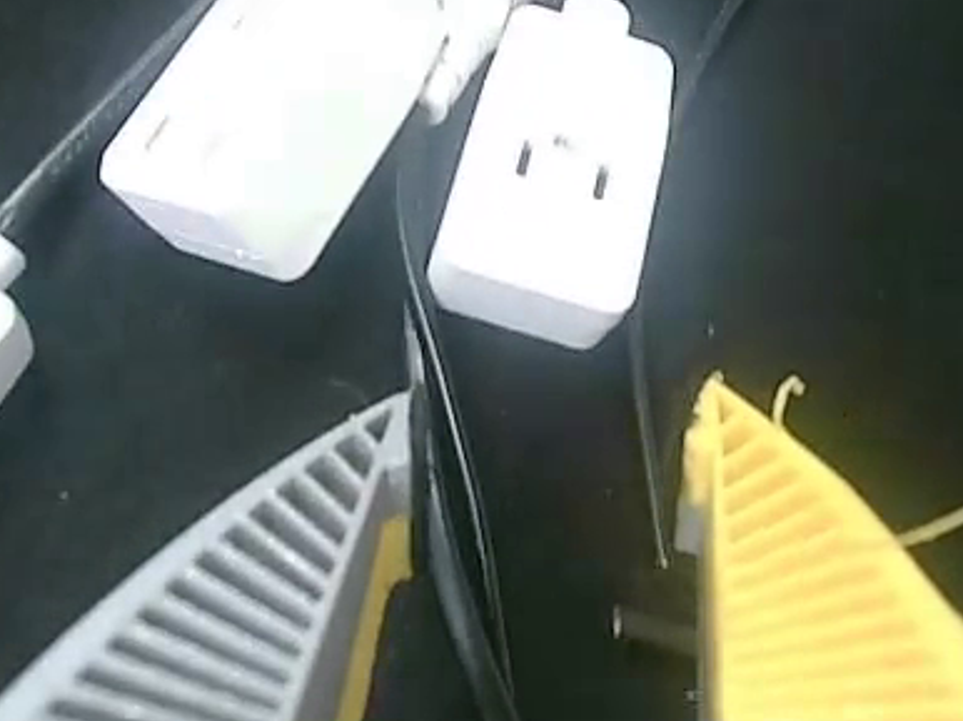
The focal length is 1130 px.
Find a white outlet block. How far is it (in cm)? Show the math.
Pixel: (552, 168)
Endpoints: (468, 135), (657, 192)
Size in pixels = √((657 − 468)² + (192 − 135)²) = 197 px
True size ≈ 3.0 cm
Depth = focal length × true size ÷ size in pixels = 1130 × 3.0 ÷ 197 = 17.2 cm
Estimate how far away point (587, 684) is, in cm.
16.9
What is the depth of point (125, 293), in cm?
17.6
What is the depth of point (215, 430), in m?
0.171
